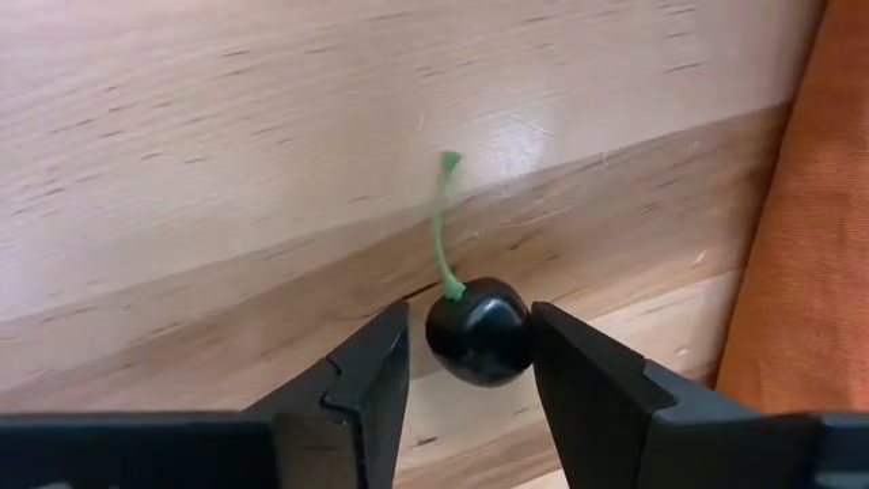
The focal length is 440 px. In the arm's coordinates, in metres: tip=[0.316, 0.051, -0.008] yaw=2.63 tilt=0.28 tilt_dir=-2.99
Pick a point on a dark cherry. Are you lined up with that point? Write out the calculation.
Dark cherry: pixel (478, 332)
Spot straight below the gripper: (477, 325)
Error right in the image ≈ -0.002 m
Error up in the image ≈ 0.001 m
Image right, in the arm's axes = (cos(yaw), sin(yaw)) = (cos(2.63), sin(2.63)) = (-0.872, 0.490)
Image up, in the arm's axes = (-sin(yaw), cos(yaw)) = (-0.490, -0.872)
Move = error right * image right + error up * image up = -0.002 * (-0.872, 0.490) + 0.001 * (-0.490, -0.872) = (0.001, -0.002) m
Target = tip + move = (0.316, 0.051) + (0.001, -0.002) = (0.317, 0.049) m
Distance to move = sqrt(0.001^2 + (-0.002)^2) = 0.002 m
Lined up (within 0.02 m)? 0.002 < 0.02, so yes
